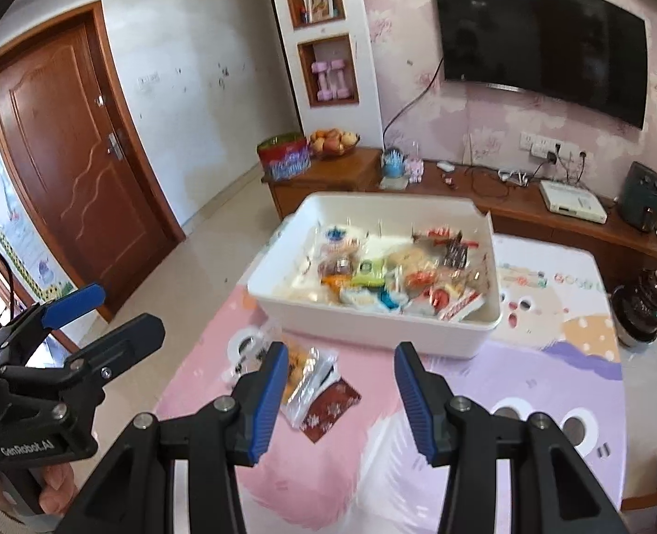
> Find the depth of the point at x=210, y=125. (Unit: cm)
I'd estimate 204.9 cm.
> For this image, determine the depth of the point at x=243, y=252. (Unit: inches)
Maybe 68.9 in.
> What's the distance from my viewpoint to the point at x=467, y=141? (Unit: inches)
49.1 in.
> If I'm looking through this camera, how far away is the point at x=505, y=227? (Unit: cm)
106.3 cm or so.
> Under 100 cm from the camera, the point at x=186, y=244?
No.
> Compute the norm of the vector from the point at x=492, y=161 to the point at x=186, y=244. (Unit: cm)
It comes to 212.3 cm.
